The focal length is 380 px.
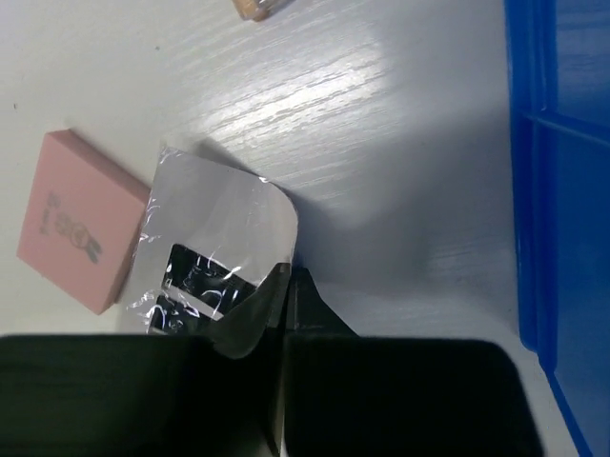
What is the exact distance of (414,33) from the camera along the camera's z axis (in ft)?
0.36

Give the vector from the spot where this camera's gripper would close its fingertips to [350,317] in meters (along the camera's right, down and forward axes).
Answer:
(0.025, 0.019, 0.005)

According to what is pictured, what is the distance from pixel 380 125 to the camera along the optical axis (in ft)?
0.41

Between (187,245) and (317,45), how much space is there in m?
0.09

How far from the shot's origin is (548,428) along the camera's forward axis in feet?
0.49

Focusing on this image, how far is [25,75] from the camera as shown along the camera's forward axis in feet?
0.50

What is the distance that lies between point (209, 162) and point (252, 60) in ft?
0.13

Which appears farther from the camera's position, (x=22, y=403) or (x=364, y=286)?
(x=364, y=286)

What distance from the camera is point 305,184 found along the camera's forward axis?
0.14 meters

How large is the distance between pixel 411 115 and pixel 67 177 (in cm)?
14.0

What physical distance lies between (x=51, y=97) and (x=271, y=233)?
0.355 feet

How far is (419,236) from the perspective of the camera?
0.13 m

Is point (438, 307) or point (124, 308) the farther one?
point (124, 308)

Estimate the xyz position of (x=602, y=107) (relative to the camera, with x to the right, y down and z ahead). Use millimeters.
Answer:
(81, -34, 100)

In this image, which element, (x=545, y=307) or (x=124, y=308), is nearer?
(x=545, y=307)

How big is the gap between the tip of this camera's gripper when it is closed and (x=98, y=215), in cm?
8.6

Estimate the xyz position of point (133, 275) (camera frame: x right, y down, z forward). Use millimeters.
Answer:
(-76, 19, 166)

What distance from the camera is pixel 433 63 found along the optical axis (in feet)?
0.37

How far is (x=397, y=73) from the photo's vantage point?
0.12 meters

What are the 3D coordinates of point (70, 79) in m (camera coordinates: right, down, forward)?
(-0.094, -0.061, 0.148)

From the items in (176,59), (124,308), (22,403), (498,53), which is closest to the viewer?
(22,403)

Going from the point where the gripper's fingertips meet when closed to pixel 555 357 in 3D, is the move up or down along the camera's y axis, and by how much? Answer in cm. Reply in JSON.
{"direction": "down", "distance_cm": 2.8}

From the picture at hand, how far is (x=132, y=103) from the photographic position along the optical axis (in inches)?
5.69

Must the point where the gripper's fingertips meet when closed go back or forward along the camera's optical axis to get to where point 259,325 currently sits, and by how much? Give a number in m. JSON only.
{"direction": "back", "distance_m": 0.062}

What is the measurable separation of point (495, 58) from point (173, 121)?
112 millimetres

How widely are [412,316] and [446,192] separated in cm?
5.1

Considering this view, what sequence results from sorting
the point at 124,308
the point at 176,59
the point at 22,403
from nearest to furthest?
the point at 22,403 → the point at 176,59 → the point at 124,308
